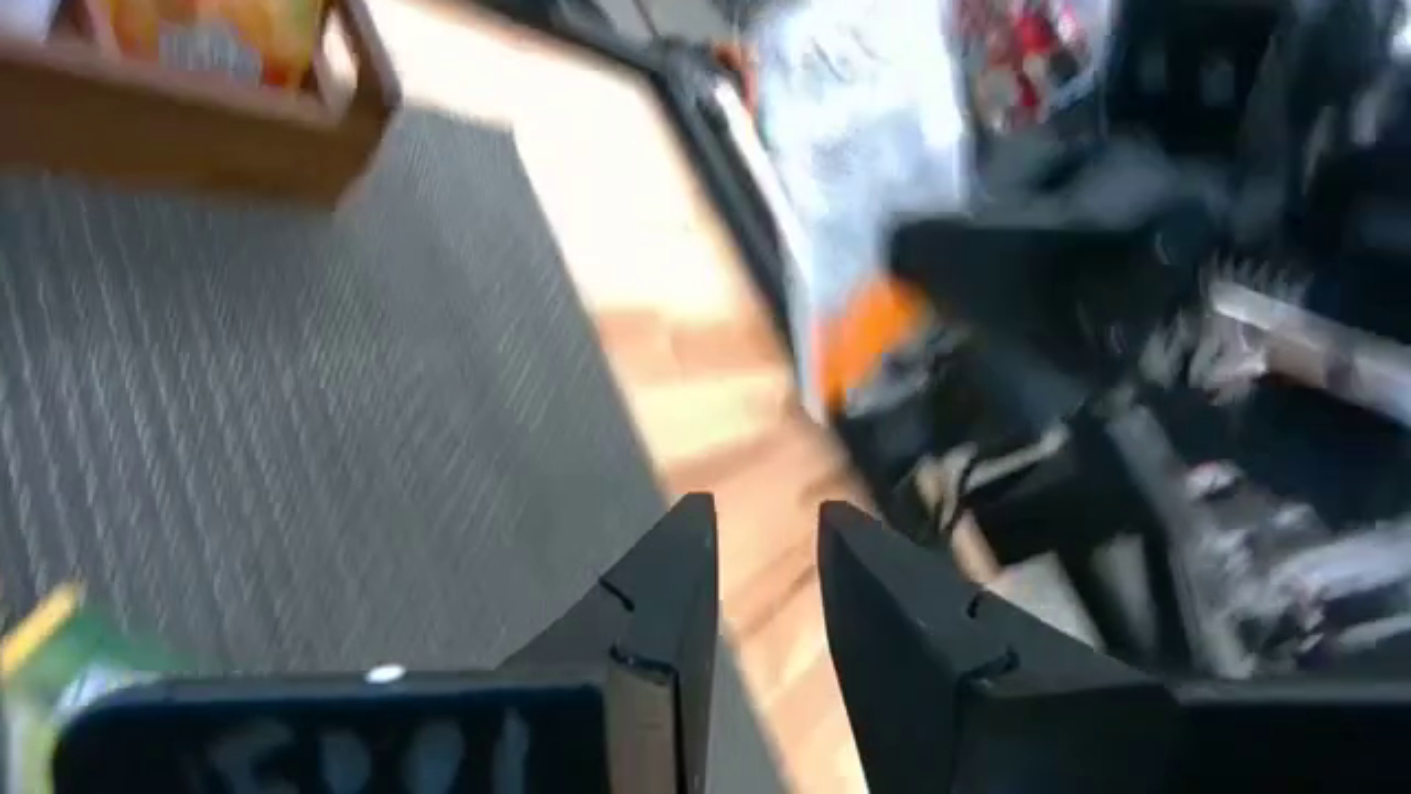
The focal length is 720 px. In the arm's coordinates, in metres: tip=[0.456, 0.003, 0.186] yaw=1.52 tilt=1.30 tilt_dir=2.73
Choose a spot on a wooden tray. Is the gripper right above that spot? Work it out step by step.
Wooden tray: at (120, 120)
Where the gripper would land: (243, 760)
Gap right in the image ≈ -0.116 m
Gap up in the image ≈ 0.142 m
Image right, in the arm's axes = (cos(yaw), sin(yaw)) = (cos(1.52), sin(1.52)) = (0.051, 0.999)
Image up, in the arm's axes = (-sin(yaw), cos(yaw)) = (-0.999, 0.051)
Move = gap right · image right + gap up · image up = -0.116 · (0.051, 0.999) + 0.142 · (-0.999, 0.051) = (-0.148, -0.109) m
Goal = tip + move = (0.456, 0.003) + (-0.148, -0.109) = (0.308, -0.106) m
Length of the move = √((-0.148)² + (-0.109)²) = 0.184 m
Lined up (within 0.02 m)? 0.184 ≥ 0.02, so no
